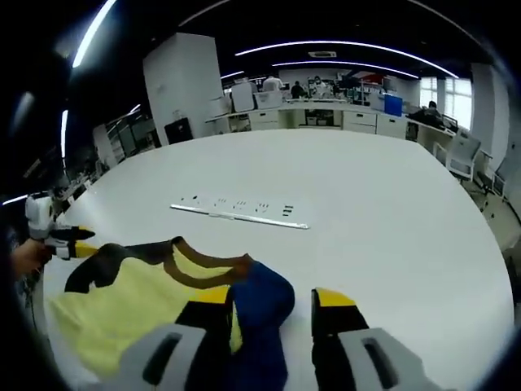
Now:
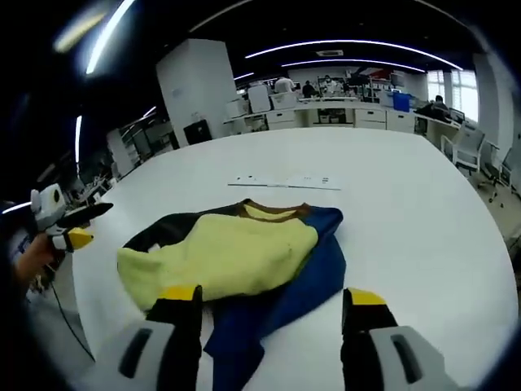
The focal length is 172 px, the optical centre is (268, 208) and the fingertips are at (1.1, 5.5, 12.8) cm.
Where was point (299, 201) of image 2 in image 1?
[244, 247]
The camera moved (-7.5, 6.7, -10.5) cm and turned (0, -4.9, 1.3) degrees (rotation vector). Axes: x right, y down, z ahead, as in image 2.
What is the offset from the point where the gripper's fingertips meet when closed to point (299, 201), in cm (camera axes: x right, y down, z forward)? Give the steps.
In image 1: (244, 247)
Lens distortion: small
Corrected for the turn = (244, 247) rotated by (0, 4.9, -1.3) degrees = (260, 247)
Disparity in y = 247 - 201 = 46 px
Pixels from centre = 247 - 208 = 39 px
Depth = (focal length · move down - pixels from centre · move ahead) / disparity = (172 · 6.7 - 39 · (-10.5)) / 46 = (1152.4 - (-409.5)) / 46 = 1561.9 / 46 = 34.0 cm
Right of the camera ≈ 6.3 cm
Down from the camera ≈ -1.5 cm
From the fingertips = (right, down, depth) - fingertips = (6.3, -1.5, 34.0) - (1.1, 5.5, 12.8) = (5.2, -7.0, 21.2) cm
Would closing now pinch that exact spot? no
